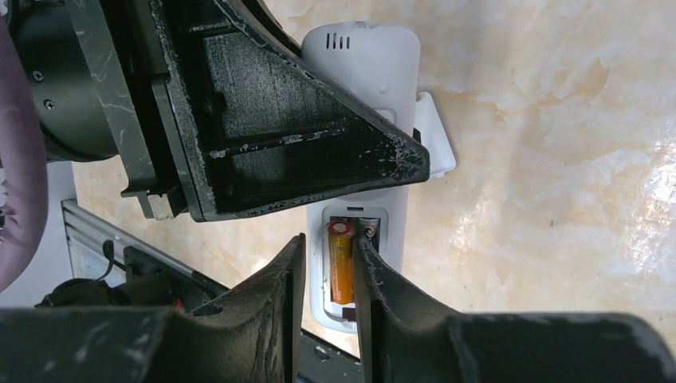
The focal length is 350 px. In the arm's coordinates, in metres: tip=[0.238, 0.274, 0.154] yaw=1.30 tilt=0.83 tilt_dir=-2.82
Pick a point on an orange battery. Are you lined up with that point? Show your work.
Orange battery: pixel (339, 227)
Going straight down, the gripper lands at: (329, 241)
Error right in the picture ≈ 0.003 m
Error up in the picture ≈ 0.006 m
Picture right, in the arm's axes = (cos(yaw), sin(yaw)) = (cos(1.30), sin(1.30)) = (0.267, 0.964)
Picture up, in the arm's axes = (-sin(yaw), cos(yaw)) = (-0.964, 0.267)
Move = error right × picture right + error up × picture up = 0.003 × (0.267, 0.964) + 0.006 × (-0.964, 0.267) = (-0.005, 0.004) m
Goal = tip + move = (0.238, 0.274) + (-0.005, 0.004) = (0.233, 0.278) m
Length of the move = √((-0.005)² + 0.004²) = 0.006 m
Lined up (within 0.02 m)? 0.006 < 0.02, so yes
